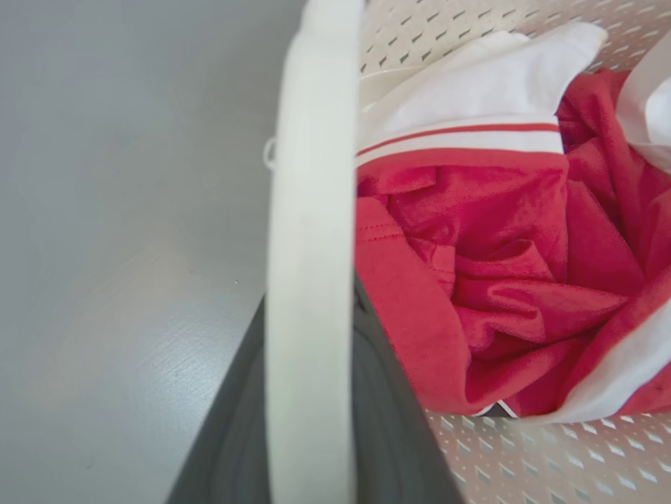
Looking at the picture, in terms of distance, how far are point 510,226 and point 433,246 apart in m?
0.032

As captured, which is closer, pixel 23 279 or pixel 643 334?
pixel 643 334

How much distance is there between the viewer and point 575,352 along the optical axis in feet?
0.511

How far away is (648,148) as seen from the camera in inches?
6.17

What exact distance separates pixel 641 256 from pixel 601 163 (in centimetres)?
4.4

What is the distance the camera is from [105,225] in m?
0.191

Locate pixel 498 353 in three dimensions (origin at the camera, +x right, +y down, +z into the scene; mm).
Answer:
(68, 43, 156)

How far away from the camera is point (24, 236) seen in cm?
18.5

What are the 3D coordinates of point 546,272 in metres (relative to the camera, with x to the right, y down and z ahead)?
(0.085, 0.008, 0.150)

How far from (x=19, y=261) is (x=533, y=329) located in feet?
0.873

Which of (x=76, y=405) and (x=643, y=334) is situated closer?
(x=643, y=334)

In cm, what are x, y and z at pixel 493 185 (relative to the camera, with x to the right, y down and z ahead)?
(6.2, -2.6, 14.3)

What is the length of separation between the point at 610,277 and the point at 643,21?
0.107 m

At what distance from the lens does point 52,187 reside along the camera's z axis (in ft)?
0.606

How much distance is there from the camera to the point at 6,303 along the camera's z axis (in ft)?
0.615

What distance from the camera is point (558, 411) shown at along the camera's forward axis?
0.523ft

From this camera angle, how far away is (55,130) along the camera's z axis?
183mm

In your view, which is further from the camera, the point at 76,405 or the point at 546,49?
the point at 76,405

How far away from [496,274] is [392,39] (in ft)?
0.348

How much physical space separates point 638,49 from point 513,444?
18.5cm

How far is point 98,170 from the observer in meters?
0.187
